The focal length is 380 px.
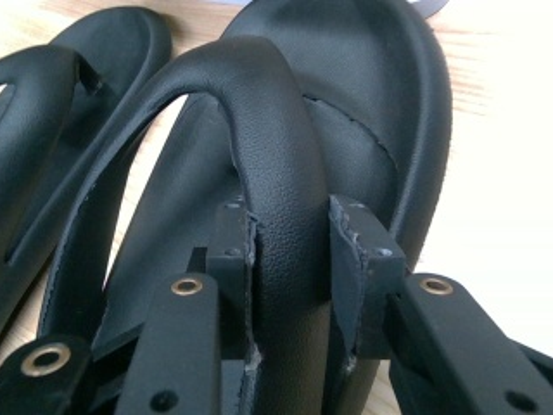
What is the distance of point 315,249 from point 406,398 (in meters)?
0.037

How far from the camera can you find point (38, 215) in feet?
0.603

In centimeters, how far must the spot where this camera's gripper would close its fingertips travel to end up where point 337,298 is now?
3.0

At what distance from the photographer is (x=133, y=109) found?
158 mm

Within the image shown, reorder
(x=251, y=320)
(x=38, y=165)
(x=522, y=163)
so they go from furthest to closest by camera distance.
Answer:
1. (x=38, y=165)
2. (x=522, y=163)
3. (x=251, y=320)

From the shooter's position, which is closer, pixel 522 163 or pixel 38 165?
pixel 522 163

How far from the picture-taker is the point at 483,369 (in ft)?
0.173

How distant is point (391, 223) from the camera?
12.0 cm

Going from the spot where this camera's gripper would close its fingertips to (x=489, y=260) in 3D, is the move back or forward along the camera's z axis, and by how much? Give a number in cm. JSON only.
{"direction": "forward", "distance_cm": 2.7}

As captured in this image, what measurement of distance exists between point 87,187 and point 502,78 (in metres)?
0.183

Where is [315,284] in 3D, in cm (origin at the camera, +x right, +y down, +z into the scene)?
(0.9, 1.9, 9.1)

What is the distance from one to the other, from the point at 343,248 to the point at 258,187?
25 mm

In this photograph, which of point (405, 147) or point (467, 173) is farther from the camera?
point (467, 173)

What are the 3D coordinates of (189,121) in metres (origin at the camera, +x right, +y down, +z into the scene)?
(-0.043, -0.042, 0.182)

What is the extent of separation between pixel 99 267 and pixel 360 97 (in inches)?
5.41

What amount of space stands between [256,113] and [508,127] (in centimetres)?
11.1

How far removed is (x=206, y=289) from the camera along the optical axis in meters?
0.069

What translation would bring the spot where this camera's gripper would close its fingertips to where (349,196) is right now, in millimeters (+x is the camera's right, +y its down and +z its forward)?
(23, -11, 26)

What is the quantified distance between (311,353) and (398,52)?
112 millimetres

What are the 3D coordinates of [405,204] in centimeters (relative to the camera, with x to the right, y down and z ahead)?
(4.0, -0.1, 11.8)

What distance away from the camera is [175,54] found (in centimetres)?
22.8

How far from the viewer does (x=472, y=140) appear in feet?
0.509

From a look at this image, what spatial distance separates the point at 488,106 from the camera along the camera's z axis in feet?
0.518

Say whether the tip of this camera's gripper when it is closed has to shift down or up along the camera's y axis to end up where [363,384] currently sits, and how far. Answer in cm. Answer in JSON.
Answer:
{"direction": "down", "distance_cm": 4.2}

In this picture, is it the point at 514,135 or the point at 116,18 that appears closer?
the point at 514,135

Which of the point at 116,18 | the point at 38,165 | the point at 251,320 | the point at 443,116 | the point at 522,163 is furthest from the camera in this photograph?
the point at 116,18

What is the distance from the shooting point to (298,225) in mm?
91
